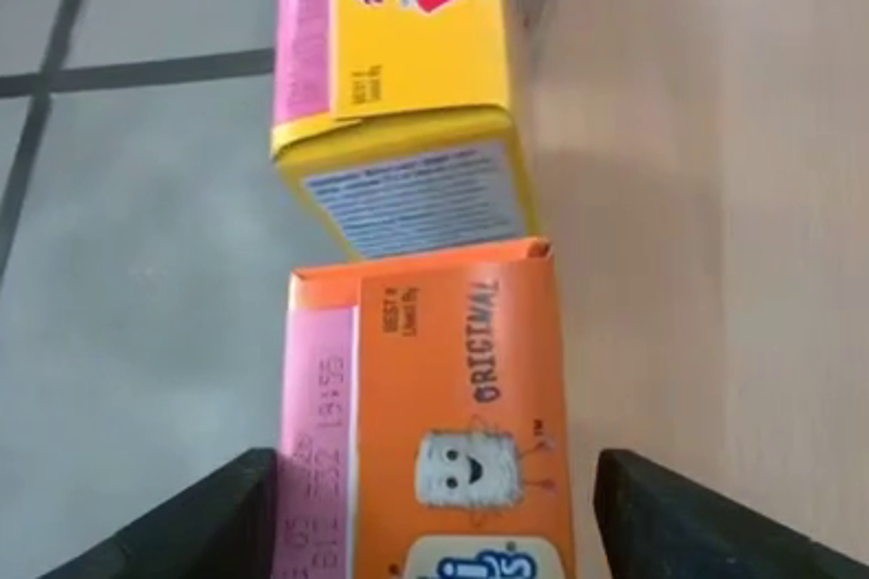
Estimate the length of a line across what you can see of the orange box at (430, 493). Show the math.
Real span ~ 3.9 cm
Opposite edges: (278, 493), (568, 493)
Span in the image = 568 - 278 = 290 px
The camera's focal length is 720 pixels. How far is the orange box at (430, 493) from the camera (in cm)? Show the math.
Distance from the camera = focal length * real span / span in the image = 720 * 3.9 / 290 = 9.7 cm
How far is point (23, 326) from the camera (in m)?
1.607
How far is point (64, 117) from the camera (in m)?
1.762
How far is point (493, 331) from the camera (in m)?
0.094
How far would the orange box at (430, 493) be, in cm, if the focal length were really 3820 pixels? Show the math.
Distance from the camera = focal length * real span / span in the image = 3820 * 3.9 / 290 = 51.4 cm
